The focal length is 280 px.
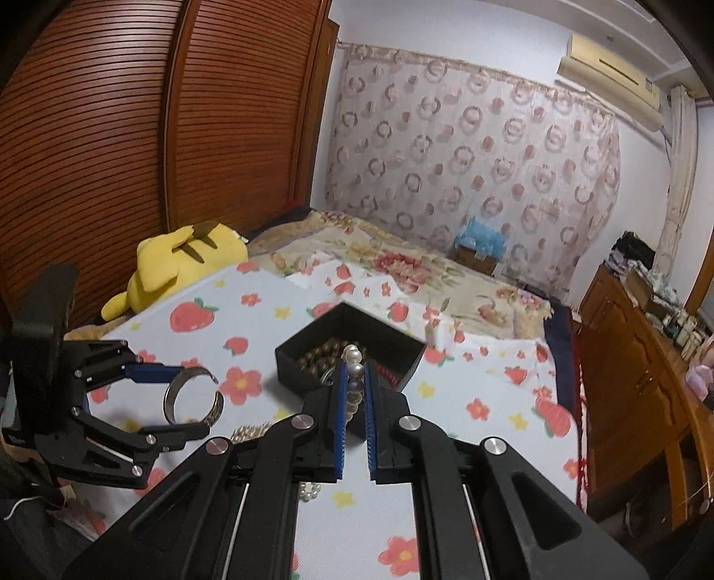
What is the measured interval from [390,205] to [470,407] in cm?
203.9

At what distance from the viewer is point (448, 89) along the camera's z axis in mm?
1480

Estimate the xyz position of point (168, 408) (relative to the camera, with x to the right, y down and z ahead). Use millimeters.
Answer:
(-159, 90, 179)

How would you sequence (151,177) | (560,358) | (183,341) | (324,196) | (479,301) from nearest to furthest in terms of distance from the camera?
(183,341)
(151,177)
(560,358)
(479,301)
(324,196)

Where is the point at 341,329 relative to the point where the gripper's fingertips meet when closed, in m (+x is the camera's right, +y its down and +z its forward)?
(-0.022, 0.003, 0.256)

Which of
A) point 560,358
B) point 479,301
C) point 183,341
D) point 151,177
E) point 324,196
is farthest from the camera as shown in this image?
point 324,196

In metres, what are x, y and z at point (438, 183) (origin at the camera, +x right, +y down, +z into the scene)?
(0.625, -0.889, 1.881)

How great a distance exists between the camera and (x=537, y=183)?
1.519 meters

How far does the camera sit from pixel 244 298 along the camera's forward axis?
1.437ft

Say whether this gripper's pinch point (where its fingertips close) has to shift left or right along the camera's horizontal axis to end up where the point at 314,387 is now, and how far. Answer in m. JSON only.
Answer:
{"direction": "left", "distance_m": 0.043}

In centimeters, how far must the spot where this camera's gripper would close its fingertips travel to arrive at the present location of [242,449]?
7.0

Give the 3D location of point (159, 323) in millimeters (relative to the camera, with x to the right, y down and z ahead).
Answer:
(-307, 35, 351)

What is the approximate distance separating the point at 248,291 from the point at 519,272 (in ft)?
6.623

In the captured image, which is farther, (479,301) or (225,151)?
(479,301)

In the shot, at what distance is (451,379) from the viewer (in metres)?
0.358

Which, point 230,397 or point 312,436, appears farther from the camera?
point 230,397

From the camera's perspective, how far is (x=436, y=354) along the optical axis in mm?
396

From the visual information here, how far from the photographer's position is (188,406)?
0.259m

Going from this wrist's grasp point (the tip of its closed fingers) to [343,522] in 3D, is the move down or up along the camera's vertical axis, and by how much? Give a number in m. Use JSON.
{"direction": "down", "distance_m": 0.166}

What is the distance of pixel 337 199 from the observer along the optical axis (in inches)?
91.58

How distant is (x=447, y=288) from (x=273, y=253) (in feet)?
2.478

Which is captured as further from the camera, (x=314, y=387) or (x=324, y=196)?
(x=324, y=196)

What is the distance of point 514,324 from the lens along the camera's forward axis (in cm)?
102.3

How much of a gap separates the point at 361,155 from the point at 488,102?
1123mm

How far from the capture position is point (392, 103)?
5.615ft

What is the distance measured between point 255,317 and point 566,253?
2.116 meters

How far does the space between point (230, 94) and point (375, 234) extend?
1.029 metres
